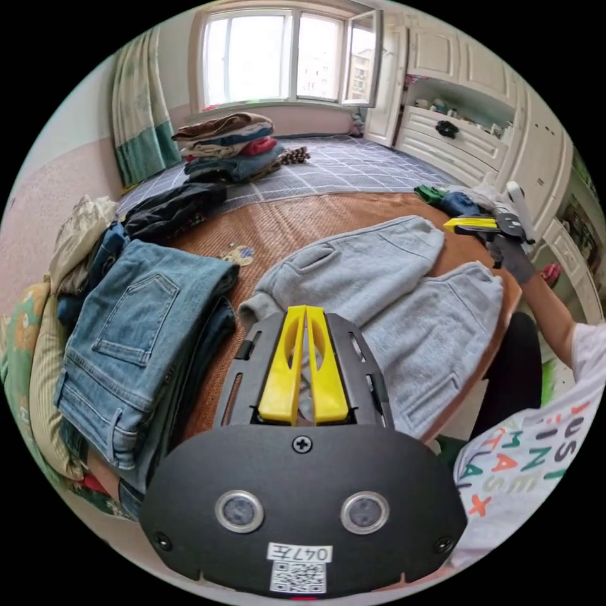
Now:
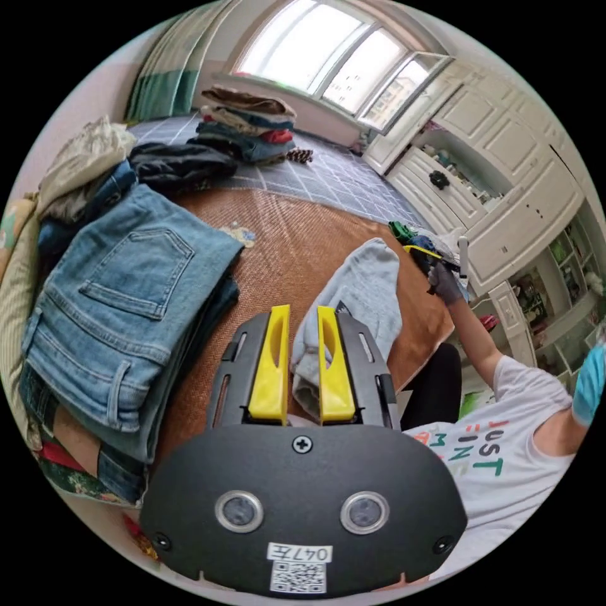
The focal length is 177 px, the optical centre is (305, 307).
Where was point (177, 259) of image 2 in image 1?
[164, 301]
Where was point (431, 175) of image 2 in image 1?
[437, 128]
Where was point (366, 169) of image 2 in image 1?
[373, 147]
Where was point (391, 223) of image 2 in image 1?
[417, 189]
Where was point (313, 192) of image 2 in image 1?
[317, 184]
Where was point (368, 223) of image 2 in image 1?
[390, 196]
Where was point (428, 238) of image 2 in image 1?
[463, 193]
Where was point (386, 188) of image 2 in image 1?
[400, 157]
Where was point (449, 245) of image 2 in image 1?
[487, 195]
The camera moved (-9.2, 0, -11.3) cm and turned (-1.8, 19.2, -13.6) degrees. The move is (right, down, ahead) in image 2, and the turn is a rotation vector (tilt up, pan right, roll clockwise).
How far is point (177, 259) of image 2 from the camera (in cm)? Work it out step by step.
In image 1: (164, 301)
Lens distortion: too large to triangulate
Depth by eye ≈ 29.5 cm
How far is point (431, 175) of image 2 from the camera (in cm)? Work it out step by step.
In image 1: (437, 128)
Lens distortion: too large to triangulate
Depth by eye ≈ 147.6 cm
